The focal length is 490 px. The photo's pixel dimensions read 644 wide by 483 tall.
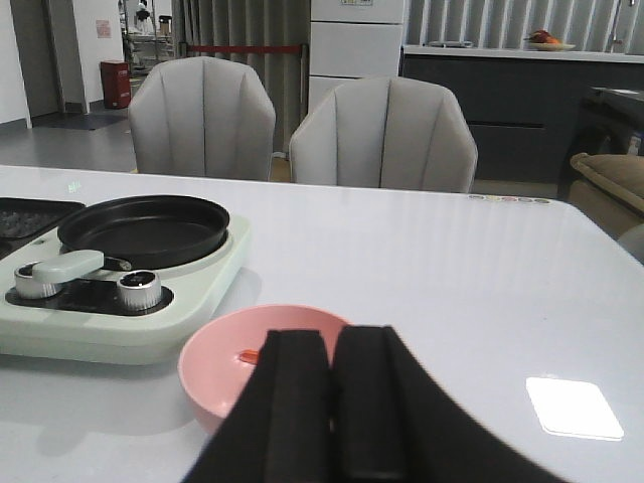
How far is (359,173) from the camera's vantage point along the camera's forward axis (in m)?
1.339

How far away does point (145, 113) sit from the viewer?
1.642 m

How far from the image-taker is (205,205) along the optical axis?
0.560 metres

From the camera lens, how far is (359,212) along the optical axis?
0.783 metres

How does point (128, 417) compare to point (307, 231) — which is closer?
point (128, 417)

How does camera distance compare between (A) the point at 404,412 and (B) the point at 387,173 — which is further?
(B) the point at 387,173

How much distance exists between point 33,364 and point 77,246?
11.6 centimetres

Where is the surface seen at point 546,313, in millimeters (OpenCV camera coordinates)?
(237, 87, 521)

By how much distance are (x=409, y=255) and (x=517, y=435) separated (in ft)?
1.011

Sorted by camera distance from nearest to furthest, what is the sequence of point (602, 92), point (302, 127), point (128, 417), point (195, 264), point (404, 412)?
point (404, 412), point (128, 417), point (195, 264), point (302, 127), point (602, 92)

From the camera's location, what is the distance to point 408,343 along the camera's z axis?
1.506 ft

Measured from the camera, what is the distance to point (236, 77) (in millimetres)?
1726

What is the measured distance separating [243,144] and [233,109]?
125 millimetres

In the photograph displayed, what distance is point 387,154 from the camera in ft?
4.359

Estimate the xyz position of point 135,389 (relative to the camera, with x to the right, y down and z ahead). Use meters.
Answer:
(-0.143, 0.124, 0.388)

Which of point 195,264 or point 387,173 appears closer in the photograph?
point 195,264

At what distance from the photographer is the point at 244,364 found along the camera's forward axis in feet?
1.229

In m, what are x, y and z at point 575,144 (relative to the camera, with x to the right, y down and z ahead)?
(1.019, -0.341, 1.992)

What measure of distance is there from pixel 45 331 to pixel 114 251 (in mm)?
129

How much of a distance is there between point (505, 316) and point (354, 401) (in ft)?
1.538

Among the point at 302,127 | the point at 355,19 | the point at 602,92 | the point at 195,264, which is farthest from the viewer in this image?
the point at 355,19

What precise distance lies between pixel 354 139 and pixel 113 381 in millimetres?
1029

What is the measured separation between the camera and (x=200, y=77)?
1749 millimetres
